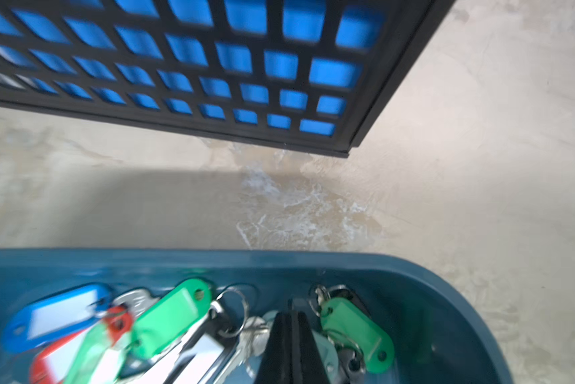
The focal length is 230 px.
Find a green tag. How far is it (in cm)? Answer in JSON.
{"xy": [346, 325], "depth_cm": 13.3}
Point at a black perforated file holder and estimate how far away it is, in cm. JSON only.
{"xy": [271, 77], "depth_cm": 10.9}
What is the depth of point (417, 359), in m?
0.122
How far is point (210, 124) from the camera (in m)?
0.151
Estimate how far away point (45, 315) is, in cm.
12.2
